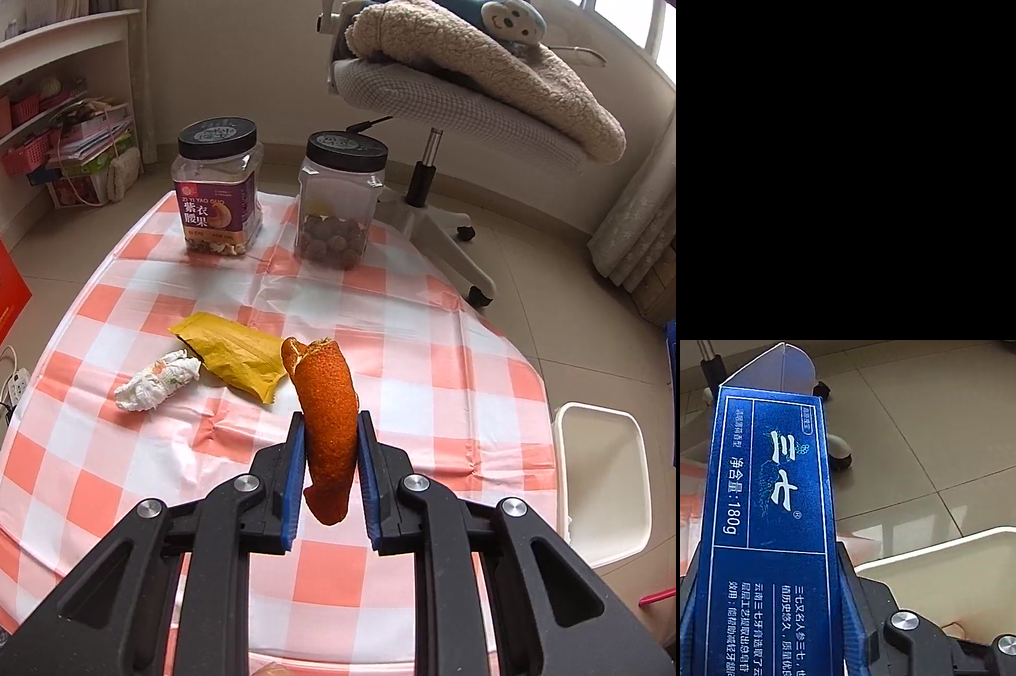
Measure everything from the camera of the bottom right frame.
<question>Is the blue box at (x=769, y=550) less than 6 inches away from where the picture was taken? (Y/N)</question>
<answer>Y</answer>
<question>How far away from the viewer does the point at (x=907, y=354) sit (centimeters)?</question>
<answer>117.6 centimeters</answer>
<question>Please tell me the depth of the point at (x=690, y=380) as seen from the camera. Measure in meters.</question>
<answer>1.177 meters</answer>
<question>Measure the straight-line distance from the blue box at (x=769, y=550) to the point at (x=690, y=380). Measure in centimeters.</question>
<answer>130.2 centimeters</answer>
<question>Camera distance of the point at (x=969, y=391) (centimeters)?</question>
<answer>99.6 centimeters</answer>
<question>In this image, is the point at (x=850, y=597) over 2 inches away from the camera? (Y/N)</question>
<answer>Y</answer>
